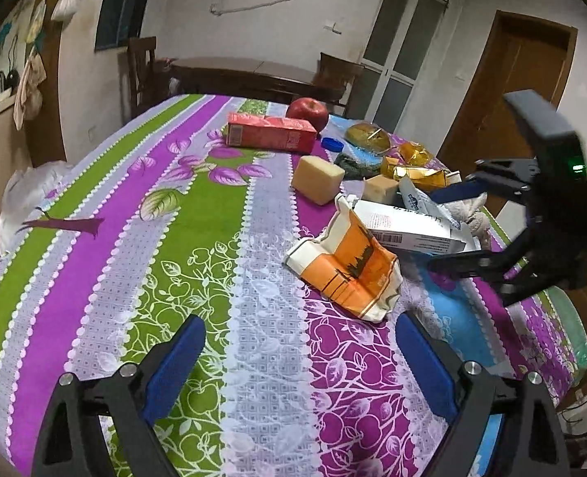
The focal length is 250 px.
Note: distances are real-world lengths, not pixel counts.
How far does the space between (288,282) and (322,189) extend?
12.1 centimetres

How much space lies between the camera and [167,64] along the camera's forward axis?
4.835 feet

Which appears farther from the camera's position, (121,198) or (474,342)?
(121,198)

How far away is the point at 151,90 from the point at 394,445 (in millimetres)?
2338

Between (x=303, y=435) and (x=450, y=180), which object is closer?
(x=303, y=435)

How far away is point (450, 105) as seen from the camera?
179.8 cm

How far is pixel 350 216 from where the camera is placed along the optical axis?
19.8 cm

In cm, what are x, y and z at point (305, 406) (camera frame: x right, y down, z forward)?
(0.6, 9.4, 11.8)

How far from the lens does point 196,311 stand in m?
0.149

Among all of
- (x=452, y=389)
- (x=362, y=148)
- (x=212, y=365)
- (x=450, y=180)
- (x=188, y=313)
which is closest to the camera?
(x=452, y=389)

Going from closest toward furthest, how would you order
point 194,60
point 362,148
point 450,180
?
point 450,180, point 362,148, point 194,60

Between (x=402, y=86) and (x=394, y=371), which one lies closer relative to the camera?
(x=394, y=371)

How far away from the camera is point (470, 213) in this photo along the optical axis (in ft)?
0.900

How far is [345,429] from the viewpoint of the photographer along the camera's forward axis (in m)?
0.111

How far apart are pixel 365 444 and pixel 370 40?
2.746 metres

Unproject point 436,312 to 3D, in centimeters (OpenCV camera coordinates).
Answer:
(12.7, 6.5, 19.2)

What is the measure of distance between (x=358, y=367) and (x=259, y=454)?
0.083m

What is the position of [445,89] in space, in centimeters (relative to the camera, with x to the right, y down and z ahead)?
(149.0, -151.2, 183.5)

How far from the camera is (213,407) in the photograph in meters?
0.107

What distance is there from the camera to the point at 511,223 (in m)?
1.195

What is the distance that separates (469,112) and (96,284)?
8.357ft

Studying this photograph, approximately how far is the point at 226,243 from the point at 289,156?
0.670 feet

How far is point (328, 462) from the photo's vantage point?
0.094 meters
